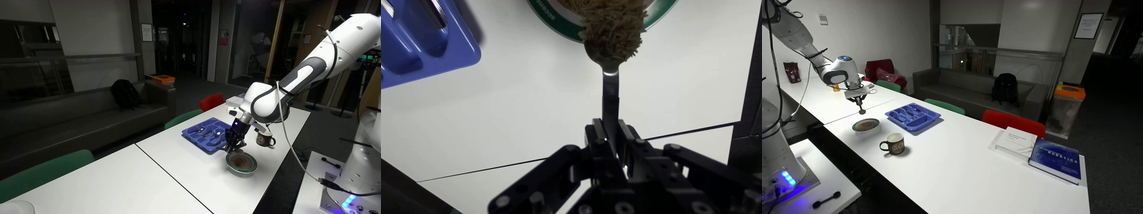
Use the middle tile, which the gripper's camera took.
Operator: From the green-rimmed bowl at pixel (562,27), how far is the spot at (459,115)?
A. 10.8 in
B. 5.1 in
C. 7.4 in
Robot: A
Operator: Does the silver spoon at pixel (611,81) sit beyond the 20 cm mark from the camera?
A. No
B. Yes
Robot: A
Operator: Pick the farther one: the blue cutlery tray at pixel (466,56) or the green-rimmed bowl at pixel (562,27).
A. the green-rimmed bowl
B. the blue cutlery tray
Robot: B
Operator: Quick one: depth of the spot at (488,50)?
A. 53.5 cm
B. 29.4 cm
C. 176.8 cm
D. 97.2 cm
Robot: B
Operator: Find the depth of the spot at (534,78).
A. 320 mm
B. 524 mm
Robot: A
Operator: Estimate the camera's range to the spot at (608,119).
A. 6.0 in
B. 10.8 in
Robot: A
